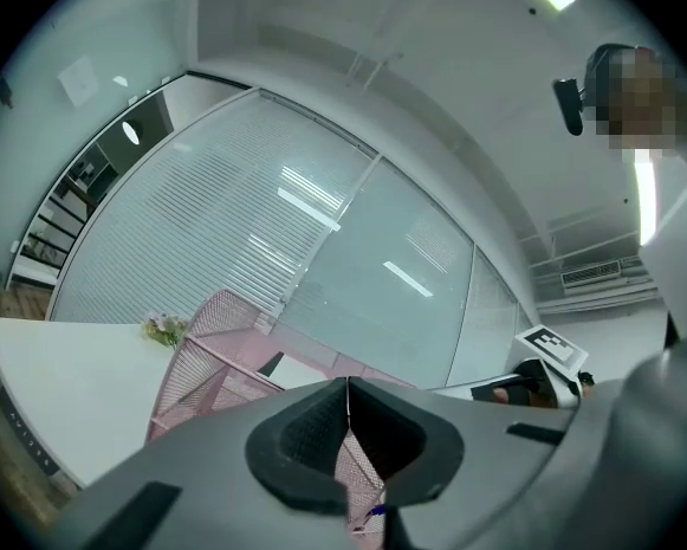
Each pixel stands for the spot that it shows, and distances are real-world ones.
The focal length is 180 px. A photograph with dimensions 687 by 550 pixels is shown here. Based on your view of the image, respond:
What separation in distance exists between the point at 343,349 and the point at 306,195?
0.78 metres

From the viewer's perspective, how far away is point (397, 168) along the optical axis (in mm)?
1140

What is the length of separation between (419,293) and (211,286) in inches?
40.57

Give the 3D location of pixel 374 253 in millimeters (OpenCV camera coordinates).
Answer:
(161, -113, 928)

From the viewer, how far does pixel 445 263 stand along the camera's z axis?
111.5 cm

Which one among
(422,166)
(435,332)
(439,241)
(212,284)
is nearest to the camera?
(212,284)

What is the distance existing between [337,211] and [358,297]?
0.46m

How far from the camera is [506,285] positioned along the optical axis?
4.671 ft

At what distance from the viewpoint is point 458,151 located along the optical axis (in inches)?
60.90

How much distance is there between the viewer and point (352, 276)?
85.6 cm

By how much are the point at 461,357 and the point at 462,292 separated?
451 mm

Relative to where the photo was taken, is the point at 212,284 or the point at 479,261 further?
the point at 479,261

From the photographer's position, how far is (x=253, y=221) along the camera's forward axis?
0.75m

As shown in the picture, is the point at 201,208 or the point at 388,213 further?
the point at 388,213

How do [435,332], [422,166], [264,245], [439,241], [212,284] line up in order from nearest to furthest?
[212,284]
[264,245]
[435,332]
[439,241]
[422,166]

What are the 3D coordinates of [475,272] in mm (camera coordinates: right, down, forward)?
(1059, -30, 1238)

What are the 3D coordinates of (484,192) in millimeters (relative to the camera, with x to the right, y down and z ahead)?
(1618, -982, 1658)

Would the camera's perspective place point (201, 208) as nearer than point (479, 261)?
Yes

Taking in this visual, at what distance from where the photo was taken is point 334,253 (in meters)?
0.85

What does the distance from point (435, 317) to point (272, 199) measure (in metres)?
1.11

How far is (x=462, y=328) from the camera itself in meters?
1.05

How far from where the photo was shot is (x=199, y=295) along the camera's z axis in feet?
1.95

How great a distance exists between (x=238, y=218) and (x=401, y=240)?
0.86 meters
